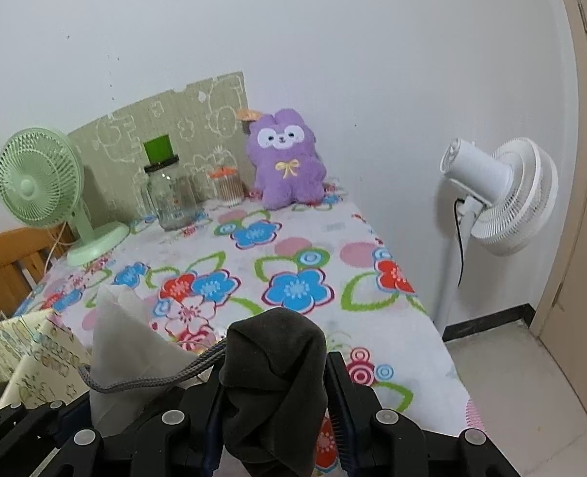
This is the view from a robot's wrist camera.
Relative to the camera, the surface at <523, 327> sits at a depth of 102.1 centimetres.
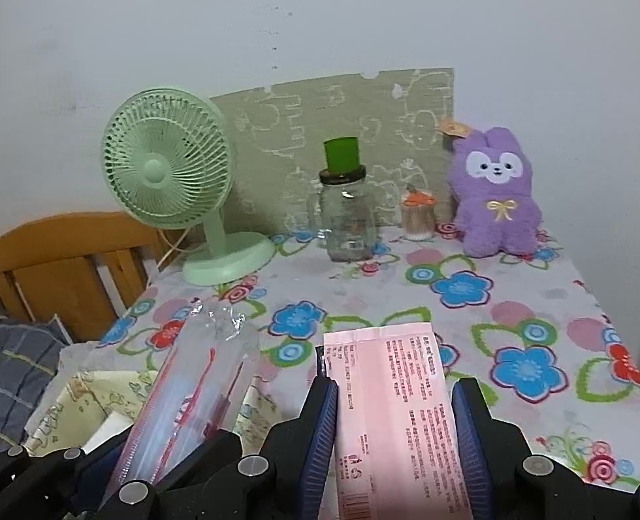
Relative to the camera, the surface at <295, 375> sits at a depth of 42.1 centimetres.
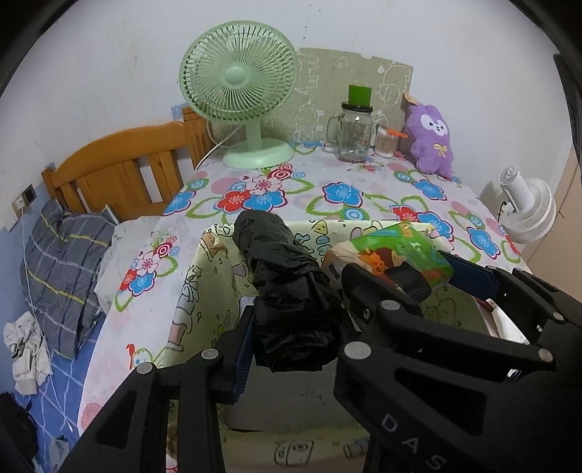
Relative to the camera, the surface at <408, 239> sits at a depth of 13.1 centimetres.
